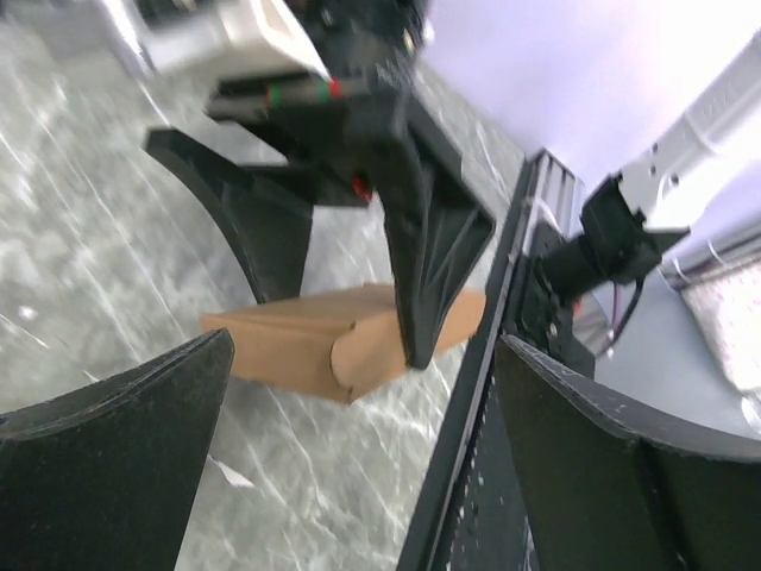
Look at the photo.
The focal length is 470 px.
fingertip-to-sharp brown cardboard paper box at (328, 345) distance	2.7 centimetres.
